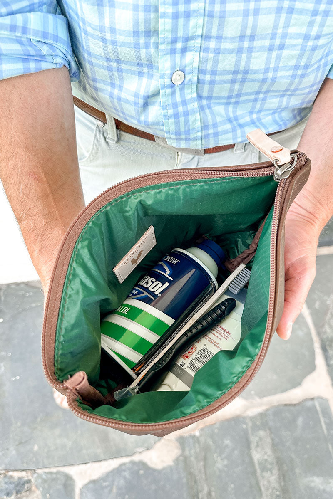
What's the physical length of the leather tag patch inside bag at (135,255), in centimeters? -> About 5.9 cm
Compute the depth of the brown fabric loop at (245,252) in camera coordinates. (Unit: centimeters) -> About 51.7 cm
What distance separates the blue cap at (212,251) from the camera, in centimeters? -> About 50.9 cm
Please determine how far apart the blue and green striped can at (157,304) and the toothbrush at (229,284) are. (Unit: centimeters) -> About 8.5 cm
